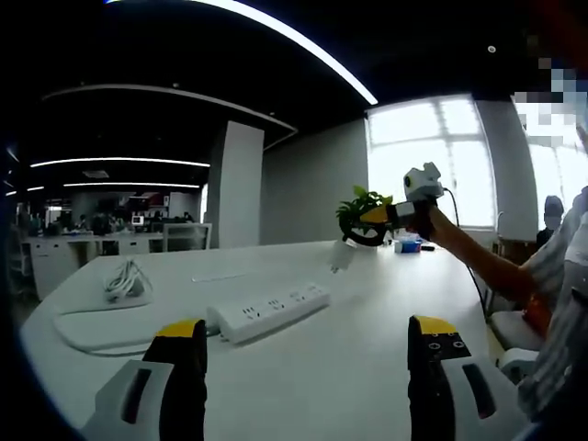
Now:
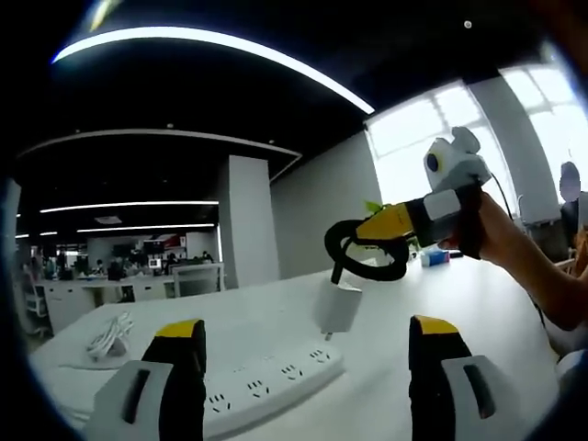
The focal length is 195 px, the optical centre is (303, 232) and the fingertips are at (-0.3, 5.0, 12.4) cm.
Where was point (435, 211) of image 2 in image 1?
[401, 212]
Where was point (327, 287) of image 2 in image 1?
[339, 243]
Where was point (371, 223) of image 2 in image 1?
[369, 214]
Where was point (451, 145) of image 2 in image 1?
[421, 173]
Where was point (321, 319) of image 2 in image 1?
[331, 260]
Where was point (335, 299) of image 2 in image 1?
[342, 250]
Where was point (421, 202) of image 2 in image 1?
[394, 206]
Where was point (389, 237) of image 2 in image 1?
[376, 221]
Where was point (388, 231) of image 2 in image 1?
[376, 218]
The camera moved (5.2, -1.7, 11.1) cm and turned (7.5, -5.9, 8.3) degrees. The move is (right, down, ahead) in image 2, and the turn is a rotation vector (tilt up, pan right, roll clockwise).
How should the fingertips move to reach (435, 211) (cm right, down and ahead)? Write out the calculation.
Match in image 1: (401, 212)
Lens distortion: too large to triangulate
Estimated depth ≈ 13.3 cm
Right of the camera ≈ 10.9 cm
Down from the camera ≈ -1.7 cm
From the fingertips = (right, down, depth) - fingertips = (10.9, -1.7, 13.3) - (-0.3, 5.0, 12.4) = (11.2, -6.7, 0.9) cm
If I closed now, would that point be between the fingertips? no
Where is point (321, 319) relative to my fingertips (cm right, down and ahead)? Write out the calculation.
Match in image 1: (331, 260)
Lens distortion: too large to triangulate
Estimated depth ≈ 17.4 cm
Right of the camera ≈ 1.7 cm
Down from the camera ≈ 8.3 cm
From the fingertips = (right, down, depth) - fingertips = (1.7, 8.3, 17.4) - (-0.3, 5.0, 12.4) = (2.0, 3.3, 5.0) cm
If I closed now, would that point be between the fingertips? no
